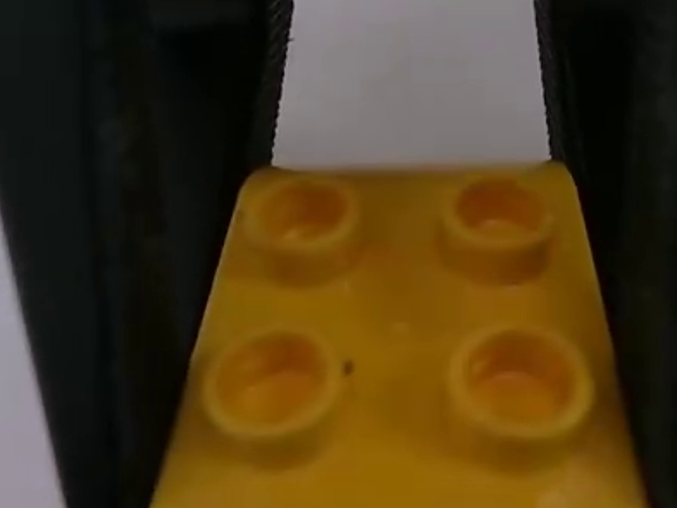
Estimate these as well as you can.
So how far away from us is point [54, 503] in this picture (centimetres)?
Approximately 11.3 centimetres.
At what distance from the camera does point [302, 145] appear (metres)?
That's 0.169 metres.
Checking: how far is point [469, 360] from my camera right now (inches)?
Looks like 1.9 inches.
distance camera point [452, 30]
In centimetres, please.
It's about 19.8 centimetres away.
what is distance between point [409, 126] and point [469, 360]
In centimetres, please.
It comes to 12.7 centimetres.
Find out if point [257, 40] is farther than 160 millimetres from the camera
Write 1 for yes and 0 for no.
0
